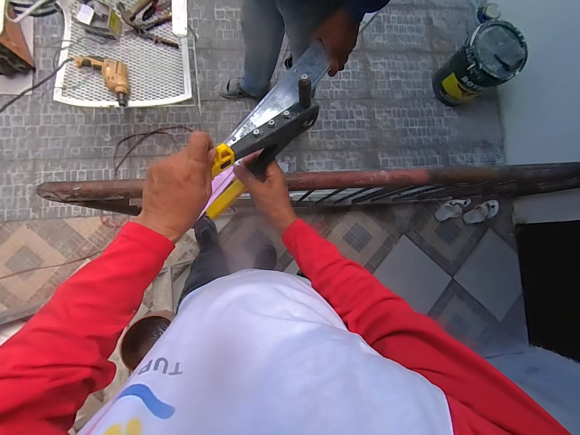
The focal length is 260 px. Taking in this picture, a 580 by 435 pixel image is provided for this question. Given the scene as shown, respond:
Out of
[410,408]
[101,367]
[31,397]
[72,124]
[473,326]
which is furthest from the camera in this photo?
[473,326]

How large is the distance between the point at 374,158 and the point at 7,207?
2.039 m

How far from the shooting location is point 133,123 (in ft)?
4.747

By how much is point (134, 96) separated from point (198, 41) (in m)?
0.662

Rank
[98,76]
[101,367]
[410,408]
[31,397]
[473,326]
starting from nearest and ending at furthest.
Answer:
[410,408]
[31,397]
[101,367]
[98,76]
[473,326]

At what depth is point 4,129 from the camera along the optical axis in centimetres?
140.1

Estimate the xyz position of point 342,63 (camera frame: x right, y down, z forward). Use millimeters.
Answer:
(144, -424, 709)

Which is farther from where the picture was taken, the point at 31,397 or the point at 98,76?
the point at 98,76

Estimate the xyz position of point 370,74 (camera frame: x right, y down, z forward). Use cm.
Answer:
(49.7, -88.5, 158.6)

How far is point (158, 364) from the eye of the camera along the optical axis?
0.761ft

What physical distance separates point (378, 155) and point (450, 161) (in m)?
0.468

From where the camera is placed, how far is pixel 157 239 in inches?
12.19

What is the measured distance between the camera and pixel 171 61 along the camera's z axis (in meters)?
1.145

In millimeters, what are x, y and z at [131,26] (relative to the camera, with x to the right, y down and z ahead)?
(-686, -828, 1113)

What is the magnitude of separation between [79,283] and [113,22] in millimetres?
1299

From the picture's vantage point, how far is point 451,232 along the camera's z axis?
161.3 cm

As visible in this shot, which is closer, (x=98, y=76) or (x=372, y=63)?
(x=98, y=76)

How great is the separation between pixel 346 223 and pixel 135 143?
4.198ft

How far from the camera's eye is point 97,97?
3.545 ft

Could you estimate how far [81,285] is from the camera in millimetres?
277

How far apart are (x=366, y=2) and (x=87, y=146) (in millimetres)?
1522

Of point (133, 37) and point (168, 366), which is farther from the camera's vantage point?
point (133, 37)

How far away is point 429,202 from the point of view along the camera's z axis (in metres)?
1.565
